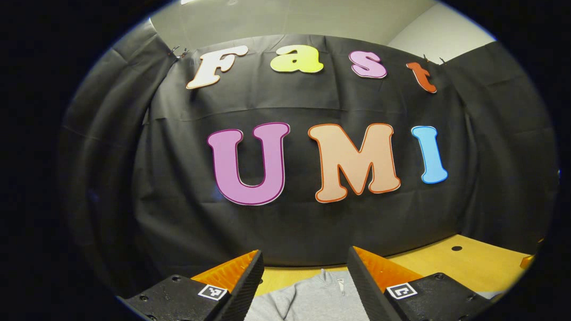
[request] What's the camera's distance to the black cloth wall located at <306, 220>? Roughly is fine.
[reply] approximately 545 mm
[request] What's the camera's distance to the surface at <339, 77>? Roughly is fine.
[reply] approximately 643 mm
[request] What's the camera's distance to the surface at <294, 137>? Roughly is fine.
[reply] approximately 584 mm
[request] What's the camera's distance to the surface at <281, 302>? Roughly is fine.
[reply] approximately 308 mm
[request] What's the camera's distance to the surface at <336, 279>? Roughly is fine.
[reply] approximately 404 mm
[request] What's the camera's distance to the surface at <338, 98>? Roughly is fine.
[reply] approximately 617 mm
[request] how about the surface at <403, 242>, is it farther than 380 mm from the camera
(Y/N)
[reply] Y
